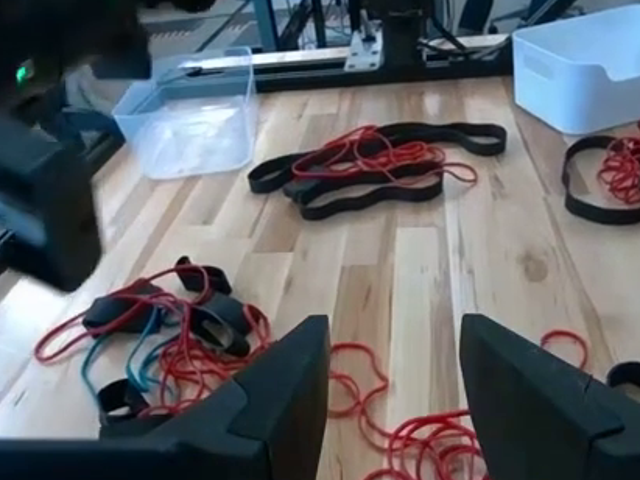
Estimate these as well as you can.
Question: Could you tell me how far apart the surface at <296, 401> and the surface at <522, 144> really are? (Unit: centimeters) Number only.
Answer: 52.4

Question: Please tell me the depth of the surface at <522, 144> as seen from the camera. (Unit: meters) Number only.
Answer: 0.528

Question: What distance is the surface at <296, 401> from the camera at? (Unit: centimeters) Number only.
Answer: 7.0

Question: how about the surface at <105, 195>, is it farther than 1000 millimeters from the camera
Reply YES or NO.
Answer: NO

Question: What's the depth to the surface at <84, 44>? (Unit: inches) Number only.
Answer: 8.6

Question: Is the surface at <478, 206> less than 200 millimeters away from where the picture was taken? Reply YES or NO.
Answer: NO

